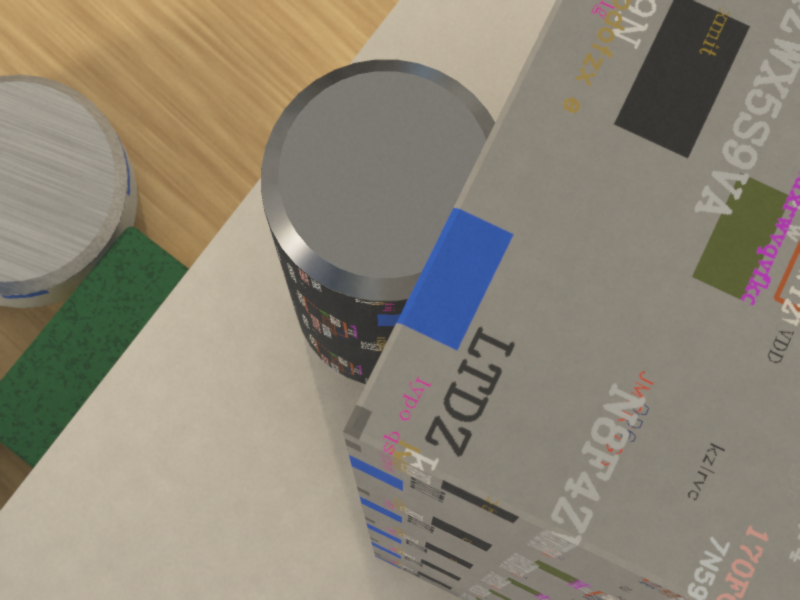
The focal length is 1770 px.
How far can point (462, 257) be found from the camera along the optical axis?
8.10 inches

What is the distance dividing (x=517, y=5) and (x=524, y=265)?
325 mm

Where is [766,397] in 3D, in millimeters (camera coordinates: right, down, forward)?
(42, 11, 203)

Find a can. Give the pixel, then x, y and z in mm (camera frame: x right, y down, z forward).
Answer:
[365,197], at (-7, -21, 370)

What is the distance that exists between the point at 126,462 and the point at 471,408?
30.5cm

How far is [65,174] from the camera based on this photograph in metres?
0.659

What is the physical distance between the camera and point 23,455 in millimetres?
644

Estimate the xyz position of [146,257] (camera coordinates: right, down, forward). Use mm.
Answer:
(-94, -16, 658)

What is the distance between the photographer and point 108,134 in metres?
0.663

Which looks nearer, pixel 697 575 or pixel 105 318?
pixel 697 575

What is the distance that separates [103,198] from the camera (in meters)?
0.657

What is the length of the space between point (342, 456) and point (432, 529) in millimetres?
211

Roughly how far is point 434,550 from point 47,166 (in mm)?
366

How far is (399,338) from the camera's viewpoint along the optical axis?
20.4cm

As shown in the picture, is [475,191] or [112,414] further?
[112,414]

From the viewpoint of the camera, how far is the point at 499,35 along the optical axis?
1.699ft

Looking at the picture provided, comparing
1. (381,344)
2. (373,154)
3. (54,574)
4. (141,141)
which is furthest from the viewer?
(141,141)

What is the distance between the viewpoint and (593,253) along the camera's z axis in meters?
0.206
